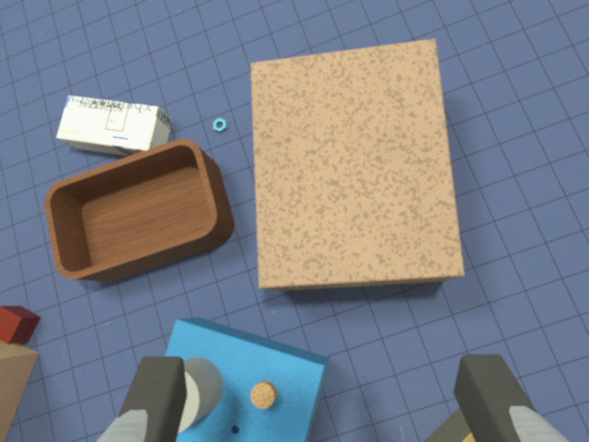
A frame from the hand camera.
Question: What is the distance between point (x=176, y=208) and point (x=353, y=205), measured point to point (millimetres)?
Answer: 152 millimeters

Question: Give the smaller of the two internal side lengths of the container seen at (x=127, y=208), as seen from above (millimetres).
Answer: 64 millimeters

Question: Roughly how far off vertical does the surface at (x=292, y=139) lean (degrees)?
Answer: 90 degrees

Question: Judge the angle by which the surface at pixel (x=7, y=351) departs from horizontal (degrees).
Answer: 90 degrees

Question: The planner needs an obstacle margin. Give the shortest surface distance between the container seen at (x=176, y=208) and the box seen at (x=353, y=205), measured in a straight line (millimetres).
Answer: 33 millimeters

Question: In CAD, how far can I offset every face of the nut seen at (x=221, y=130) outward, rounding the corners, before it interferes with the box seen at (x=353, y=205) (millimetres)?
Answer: 36 millimeters

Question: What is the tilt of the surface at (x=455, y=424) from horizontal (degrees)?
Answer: 90 degrees

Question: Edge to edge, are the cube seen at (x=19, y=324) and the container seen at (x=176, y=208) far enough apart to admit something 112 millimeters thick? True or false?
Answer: False

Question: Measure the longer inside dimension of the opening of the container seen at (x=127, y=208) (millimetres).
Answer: 113 millimeters

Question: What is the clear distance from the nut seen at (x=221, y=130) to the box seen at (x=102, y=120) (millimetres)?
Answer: 37 millimeters

